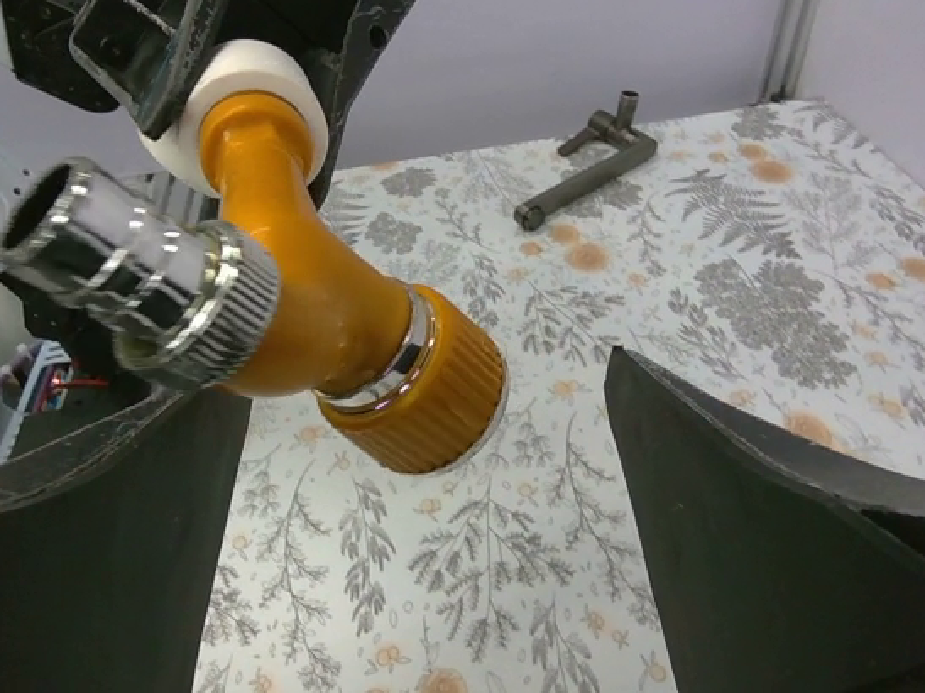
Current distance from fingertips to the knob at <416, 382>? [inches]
0.9 inches.
